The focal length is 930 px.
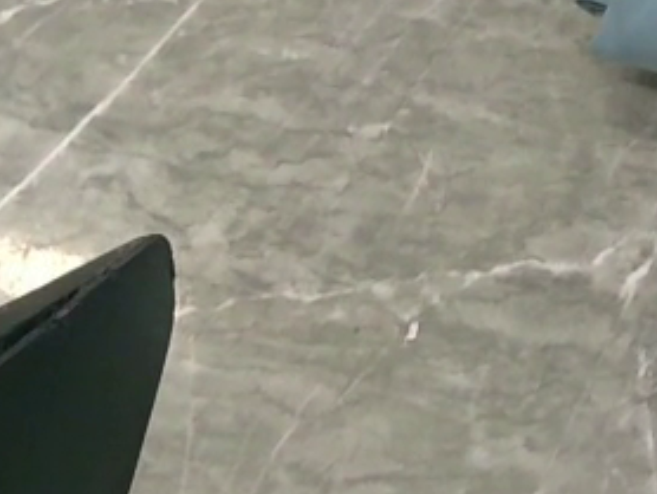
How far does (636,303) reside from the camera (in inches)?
14.30

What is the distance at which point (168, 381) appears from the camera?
1.181ft

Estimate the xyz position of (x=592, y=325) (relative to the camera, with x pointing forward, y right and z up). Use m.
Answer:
(0.362, 0.104, -0.031)

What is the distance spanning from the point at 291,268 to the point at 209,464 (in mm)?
77

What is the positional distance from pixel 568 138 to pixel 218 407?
0.176 meters

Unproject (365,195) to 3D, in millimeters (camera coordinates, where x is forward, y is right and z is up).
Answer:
(376, 15, 21)

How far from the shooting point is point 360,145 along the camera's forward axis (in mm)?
381

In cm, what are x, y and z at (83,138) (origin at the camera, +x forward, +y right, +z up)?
(38.4, -9.6, 4.4)

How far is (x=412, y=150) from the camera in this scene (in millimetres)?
380

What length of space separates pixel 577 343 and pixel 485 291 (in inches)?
1.62

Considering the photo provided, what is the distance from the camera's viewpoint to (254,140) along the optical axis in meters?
0.383

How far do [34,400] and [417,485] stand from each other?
0.258 m

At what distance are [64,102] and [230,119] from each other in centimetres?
6.6

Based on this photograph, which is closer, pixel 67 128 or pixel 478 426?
pixel 478 426

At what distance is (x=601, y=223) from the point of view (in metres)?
0.371

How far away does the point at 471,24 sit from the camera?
0.394m

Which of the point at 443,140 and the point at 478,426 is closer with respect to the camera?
the point at 478,426

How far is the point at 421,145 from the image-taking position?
381mm

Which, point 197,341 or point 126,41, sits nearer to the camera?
point 197,341

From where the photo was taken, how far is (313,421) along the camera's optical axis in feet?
1.166

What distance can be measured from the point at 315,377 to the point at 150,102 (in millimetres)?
130
